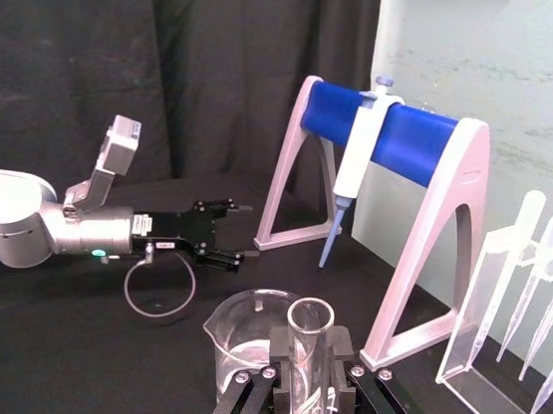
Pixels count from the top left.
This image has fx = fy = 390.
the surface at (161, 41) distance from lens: 30.8 inches
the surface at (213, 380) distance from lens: 16.4 inches
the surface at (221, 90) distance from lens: 34.3 inches
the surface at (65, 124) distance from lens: 29.9 inches
